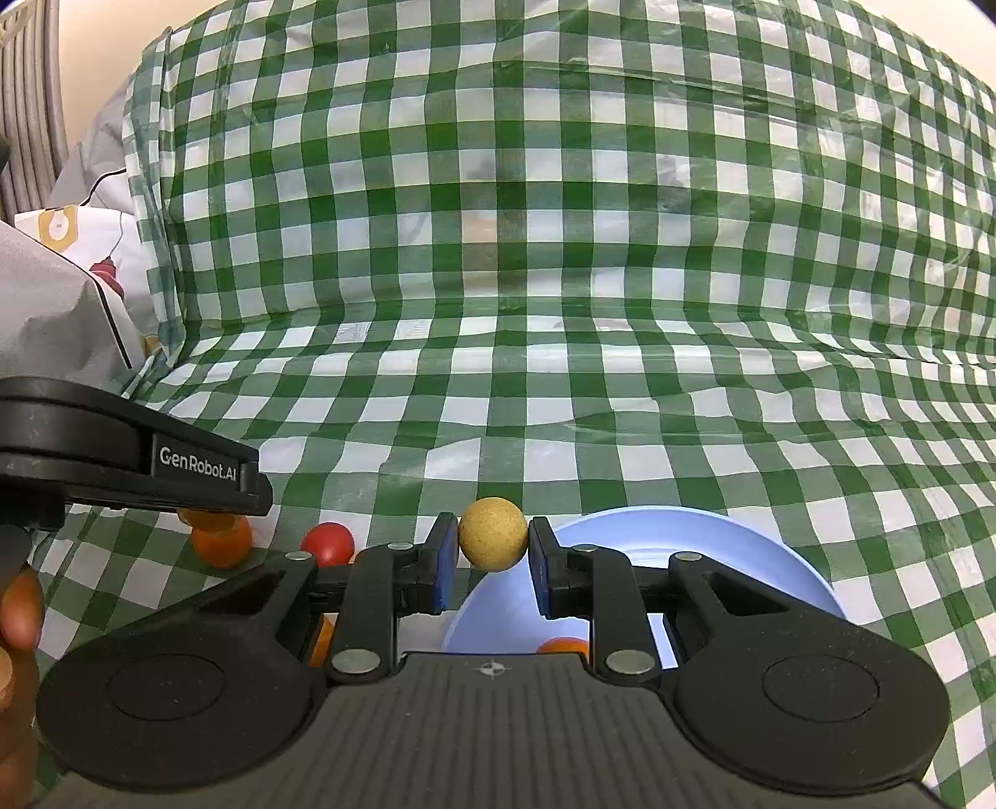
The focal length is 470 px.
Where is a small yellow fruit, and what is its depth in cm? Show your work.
Location: (492, 523)
Edges: (493, 497), (493, 571)
Apparent size = 571 - 497 = 74 px
True size ≈ 2.2 cm
Depth = focal length × true size / apparent size = 470 × 2.2 / 74 = 14.0 cm
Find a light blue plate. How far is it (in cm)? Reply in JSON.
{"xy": [499, 619], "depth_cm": 19.1}
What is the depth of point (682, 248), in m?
0.39
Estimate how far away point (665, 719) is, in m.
0.04
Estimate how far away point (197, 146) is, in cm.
34.4
